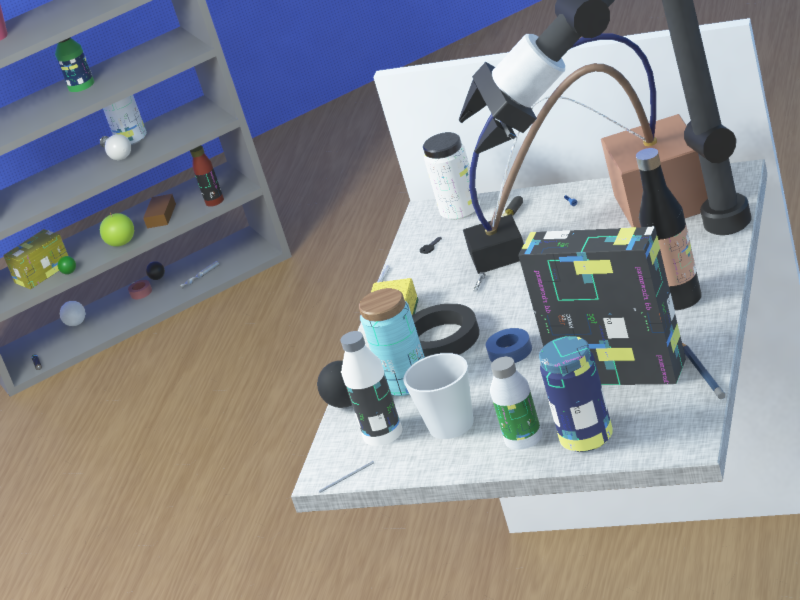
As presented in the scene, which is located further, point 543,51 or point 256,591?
point 256,591

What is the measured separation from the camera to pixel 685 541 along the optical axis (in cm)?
363.1

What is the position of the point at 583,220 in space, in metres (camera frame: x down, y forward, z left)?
(-0.119, 3.196, -0.274)

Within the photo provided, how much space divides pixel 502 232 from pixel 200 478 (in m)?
1.248

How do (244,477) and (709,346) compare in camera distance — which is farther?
(244,477)

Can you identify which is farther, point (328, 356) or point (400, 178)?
point (400, 178)

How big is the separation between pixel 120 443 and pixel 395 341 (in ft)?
5.278

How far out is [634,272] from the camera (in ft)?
8.851

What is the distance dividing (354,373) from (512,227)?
47.4cm

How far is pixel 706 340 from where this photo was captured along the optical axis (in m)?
2.845

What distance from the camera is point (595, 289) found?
8.968ft

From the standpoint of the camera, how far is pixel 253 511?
158.88 inches

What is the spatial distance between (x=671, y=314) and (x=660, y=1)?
9.256ft

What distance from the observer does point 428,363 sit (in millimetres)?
2827

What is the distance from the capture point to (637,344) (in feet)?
9.060

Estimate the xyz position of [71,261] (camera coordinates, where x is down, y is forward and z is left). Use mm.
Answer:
(-83, 4605, 707)

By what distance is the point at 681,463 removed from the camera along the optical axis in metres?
2.634
